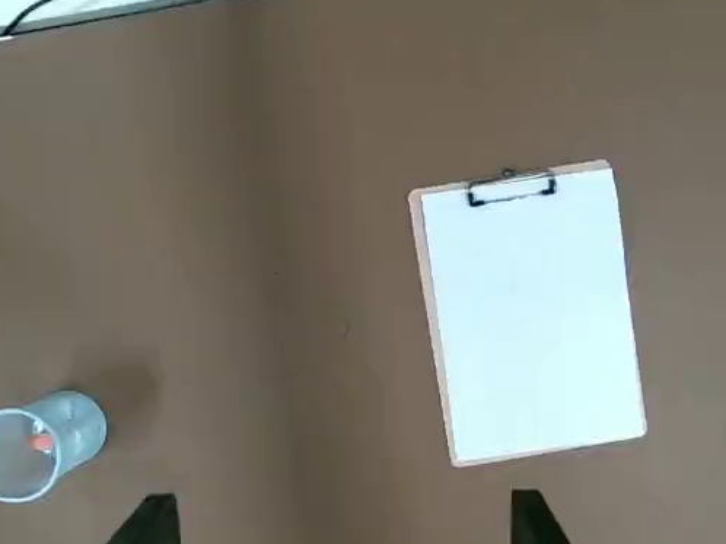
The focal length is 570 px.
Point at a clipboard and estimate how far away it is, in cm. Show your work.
Position in the image: (519, 247)
Edge pixels: (508, 169), (550, 450)
Size in the image = √((550 − 508)² + (450 − 169)²) = 284 px
Physical size ≈ 31.5 cm
Distance = focal length × physical size / size in the image = 570 × 31.5 / 284 = 63.2 cm
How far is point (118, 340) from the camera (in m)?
0.622
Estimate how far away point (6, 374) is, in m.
0.623
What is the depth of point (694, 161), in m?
0.618
